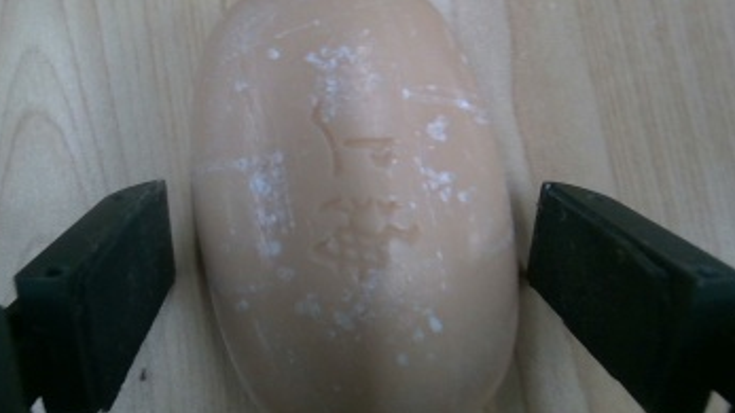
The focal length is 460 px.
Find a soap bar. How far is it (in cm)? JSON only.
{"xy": [354, 221], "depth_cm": 7.6}
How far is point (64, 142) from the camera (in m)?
0.106
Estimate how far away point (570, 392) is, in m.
0.098
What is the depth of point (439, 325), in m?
0.075
